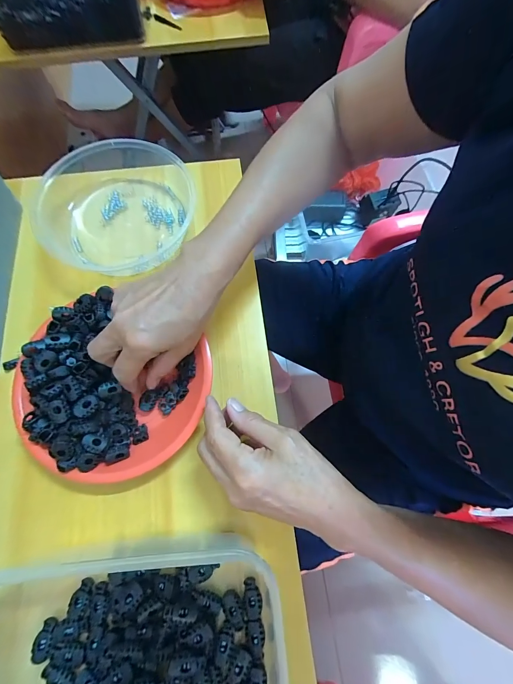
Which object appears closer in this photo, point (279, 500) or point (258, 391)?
point (279, 500)

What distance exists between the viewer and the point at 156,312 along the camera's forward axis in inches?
9.91

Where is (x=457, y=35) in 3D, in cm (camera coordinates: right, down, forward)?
(12.7, -19.4, 18.9)

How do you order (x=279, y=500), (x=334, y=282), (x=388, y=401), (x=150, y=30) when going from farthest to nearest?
(x=150, y=30) > (x=334, y=282) > (x=388, y=401) > (x=279, y=500)

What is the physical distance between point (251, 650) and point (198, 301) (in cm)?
30.1

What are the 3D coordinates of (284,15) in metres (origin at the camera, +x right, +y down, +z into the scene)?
(0.055, -0.647, 0.590)

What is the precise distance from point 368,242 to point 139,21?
0.564m

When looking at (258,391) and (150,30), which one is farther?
(150,30)

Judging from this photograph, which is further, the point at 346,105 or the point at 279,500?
the point at 346,105

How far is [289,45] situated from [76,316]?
2.474 ft

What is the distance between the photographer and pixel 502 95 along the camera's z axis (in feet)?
0.587

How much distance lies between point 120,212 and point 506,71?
0.393 meters

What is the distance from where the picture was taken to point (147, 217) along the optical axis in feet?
1.289

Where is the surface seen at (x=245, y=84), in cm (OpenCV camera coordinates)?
(-2.8, -64.0, 74.1)

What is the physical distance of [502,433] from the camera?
19.3cm

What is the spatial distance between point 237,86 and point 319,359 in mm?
752

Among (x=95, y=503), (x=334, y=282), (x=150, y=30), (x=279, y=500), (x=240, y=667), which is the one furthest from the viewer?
(x=150, y=30)

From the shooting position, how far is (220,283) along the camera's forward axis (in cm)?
26.5

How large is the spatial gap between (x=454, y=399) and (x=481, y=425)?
23mm

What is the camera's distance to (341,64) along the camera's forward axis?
0.596 metres

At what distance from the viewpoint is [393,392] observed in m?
0.381

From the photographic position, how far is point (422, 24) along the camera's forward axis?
8.13 inches

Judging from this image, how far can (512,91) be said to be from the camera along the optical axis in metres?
0.174
